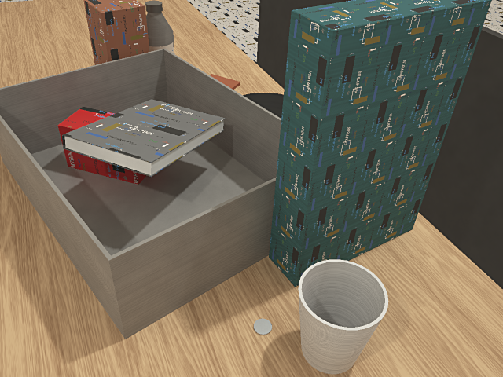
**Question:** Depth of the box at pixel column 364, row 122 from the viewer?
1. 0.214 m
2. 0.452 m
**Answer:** 2. 0.452 m

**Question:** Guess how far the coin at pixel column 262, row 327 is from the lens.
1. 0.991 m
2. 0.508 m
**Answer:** 2. 0.508 m

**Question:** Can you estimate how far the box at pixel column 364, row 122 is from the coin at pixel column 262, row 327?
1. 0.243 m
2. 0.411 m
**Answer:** 1. 0.243 m

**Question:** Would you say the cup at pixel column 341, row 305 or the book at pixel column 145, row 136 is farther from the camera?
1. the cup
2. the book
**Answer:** 2. the book

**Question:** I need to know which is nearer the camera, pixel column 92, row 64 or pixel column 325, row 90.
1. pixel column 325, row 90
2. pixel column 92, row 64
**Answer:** 1. pixel column 325, row 90

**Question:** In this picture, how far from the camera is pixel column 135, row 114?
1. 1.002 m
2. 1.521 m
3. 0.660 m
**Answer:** 3. 0.660 m

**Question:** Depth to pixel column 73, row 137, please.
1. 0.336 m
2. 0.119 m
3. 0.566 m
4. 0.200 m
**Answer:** 3. 0.566 m

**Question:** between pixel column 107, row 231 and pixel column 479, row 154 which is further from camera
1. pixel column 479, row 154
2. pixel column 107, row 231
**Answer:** 1. pixel column 479, row 154

